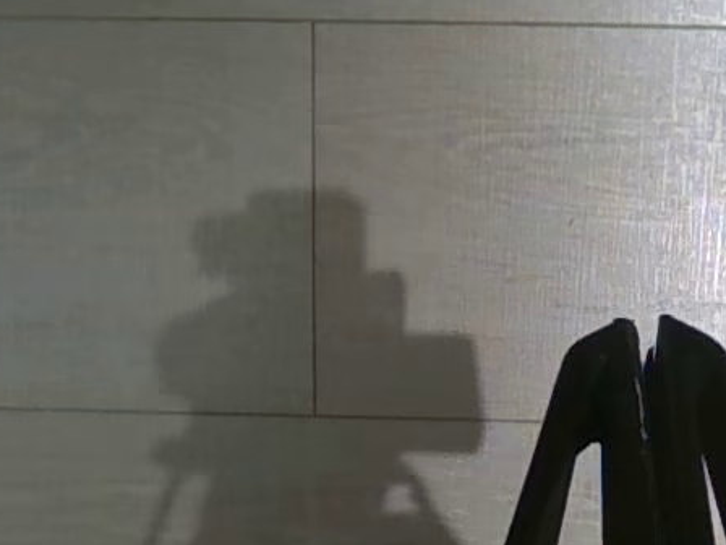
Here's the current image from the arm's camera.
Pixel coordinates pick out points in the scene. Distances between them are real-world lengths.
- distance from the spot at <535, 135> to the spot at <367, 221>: 0.094 m
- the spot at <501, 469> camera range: 0.533 m
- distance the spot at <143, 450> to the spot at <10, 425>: 0.071 m
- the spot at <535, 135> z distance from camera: 0.527 m
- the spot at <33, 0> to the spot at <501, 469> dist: 0.329 m
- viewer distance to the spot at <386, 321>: 0.544 m
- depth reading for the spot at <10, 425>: 0.586 m
